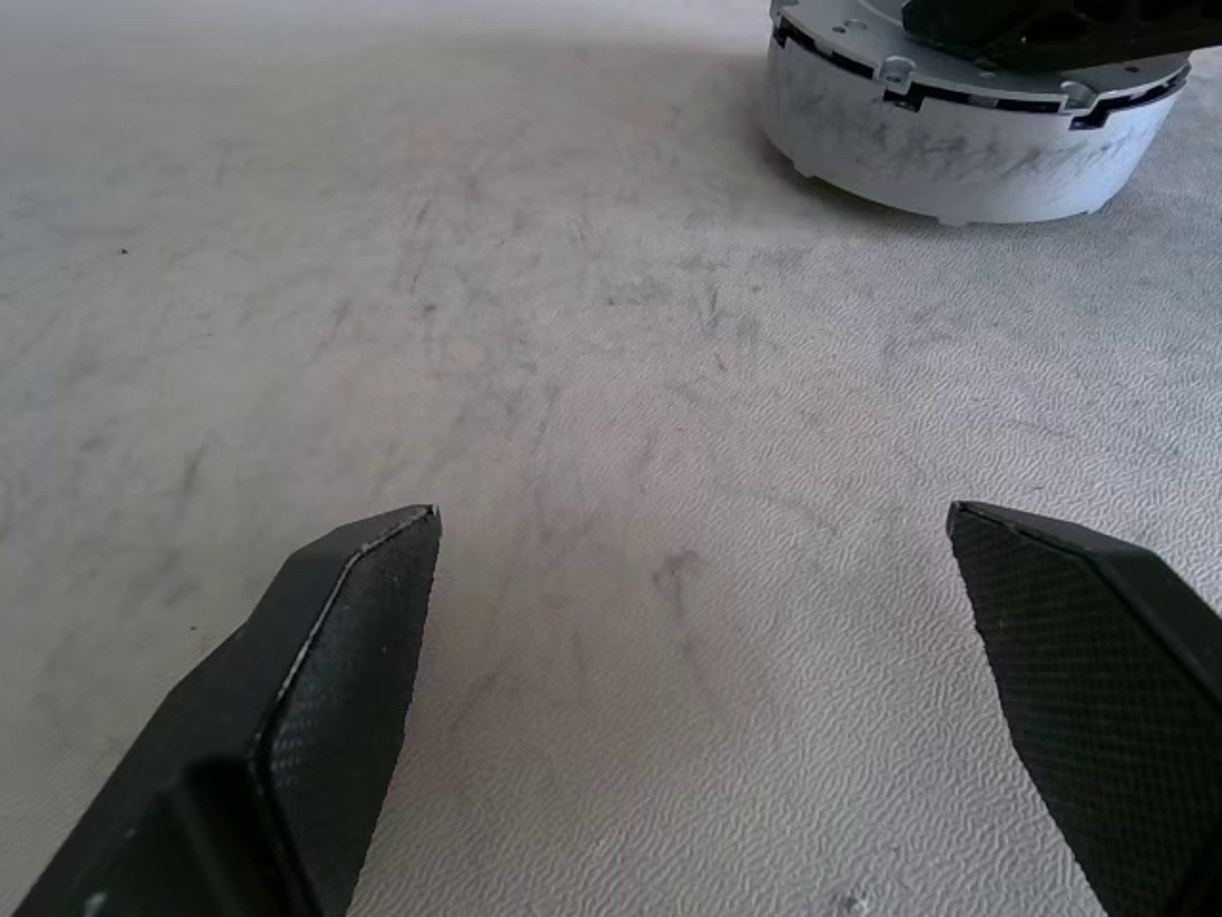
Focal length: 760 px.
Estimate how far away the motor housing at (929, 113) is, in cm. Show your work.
Real size ~ 8.3 cm
Edge pixels: (767, 82), (1143, 154)
Size in pixels = sqrt((1143 - 767)**2 + (154 - 82)**2) = 383 px
Depth = focal length * real size / size in pixels = 760 * 8.3 / 383 = 16.5 cm
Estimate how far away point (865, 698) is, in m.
0.097
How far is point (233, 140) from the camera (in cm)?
18.8
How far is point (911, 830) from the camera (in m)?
0.087
